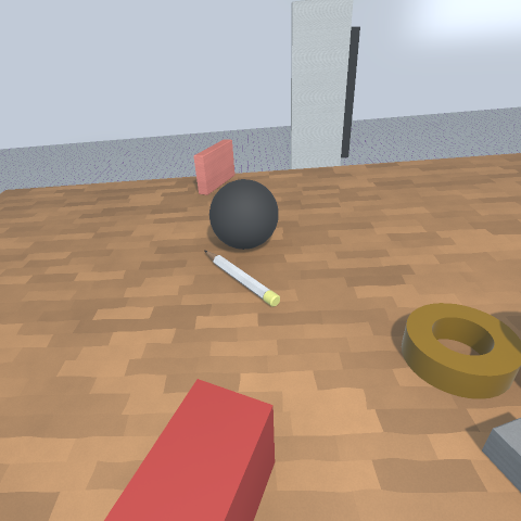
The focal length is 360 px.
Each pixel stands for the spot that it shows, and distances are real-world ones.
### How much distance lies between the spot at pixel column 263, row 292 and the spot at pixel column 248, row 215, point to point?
About 7 cm.

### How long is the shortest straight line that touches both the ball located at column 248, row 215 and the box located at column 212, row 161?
About 11 cm.

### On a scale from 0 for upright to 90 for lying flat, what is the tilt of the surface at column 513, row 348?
About 90°.

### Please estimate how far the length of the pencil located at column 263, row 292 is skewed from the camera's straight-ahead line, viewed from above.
About 38°.

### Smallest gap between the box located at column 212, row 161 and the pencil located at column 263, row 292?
About 15 cm.

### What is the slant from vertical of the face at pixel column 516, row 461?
About 0°.

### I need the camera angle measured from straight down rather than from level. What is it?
About 58°.

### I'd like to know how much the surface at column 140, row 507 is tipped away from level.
About 0°.

